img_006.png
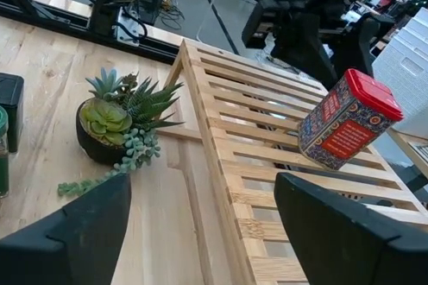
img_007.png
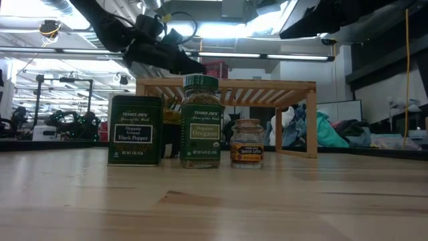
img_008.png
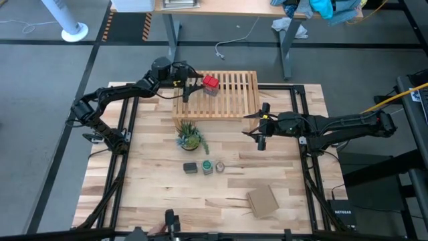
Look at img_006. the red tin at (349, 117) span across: 5.8 cm.
